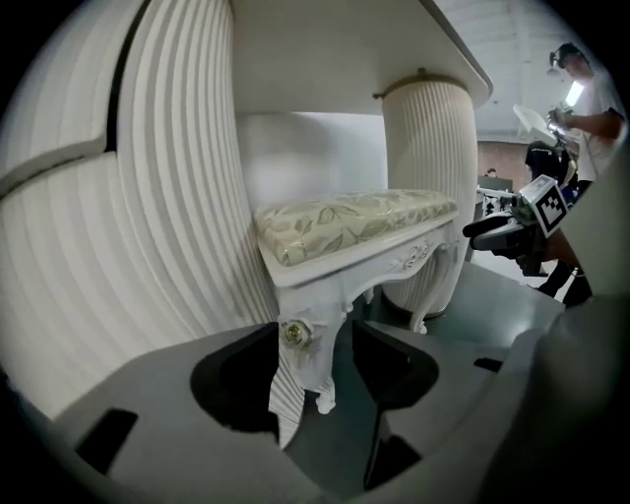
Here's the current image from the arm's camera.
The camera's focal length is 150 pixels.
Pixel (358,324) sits 8.3 cm from the camera.
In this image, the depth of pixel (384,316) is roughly 42.2 cm.
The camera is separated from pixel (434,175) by 29.1 cm.
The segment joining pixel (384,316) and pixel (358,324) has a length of 42.1 cm.
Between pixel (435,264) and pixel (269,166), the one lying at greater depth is pixel (269,166).
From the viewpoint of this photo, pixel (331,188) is 60.9 cm away.
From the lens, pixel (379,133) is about 52.4 cm away.
